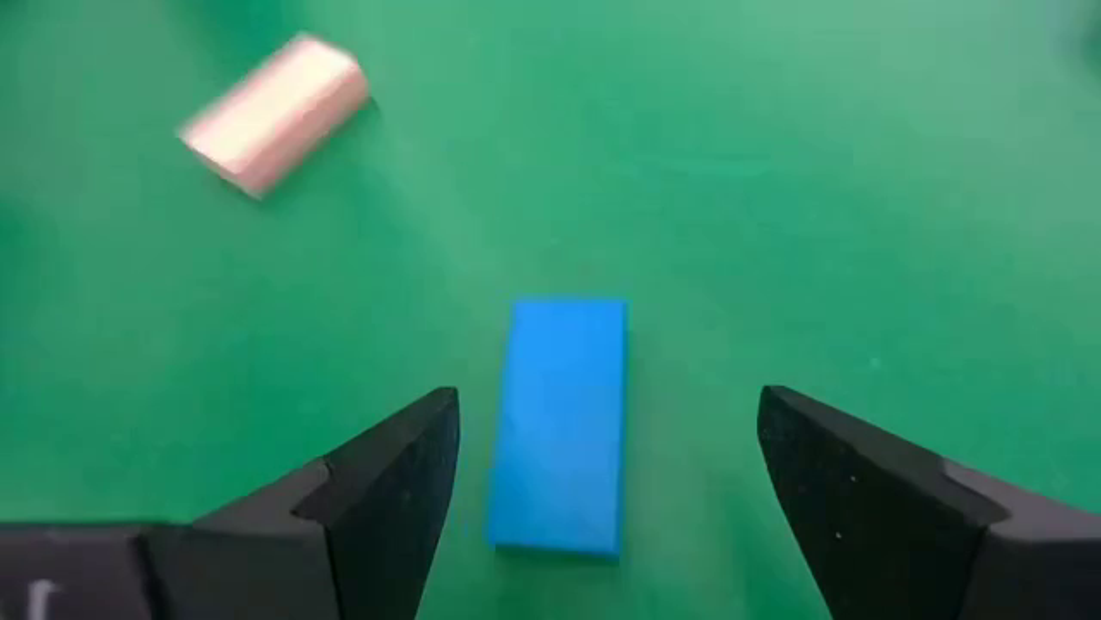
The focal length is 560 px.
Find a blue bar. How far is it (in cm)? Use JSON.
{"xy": [558, 422], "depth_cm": 12.8}
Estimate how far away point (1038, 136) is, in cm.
16.9
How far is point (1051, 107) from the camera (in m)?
0.173
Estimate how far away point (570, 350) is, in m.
0.136
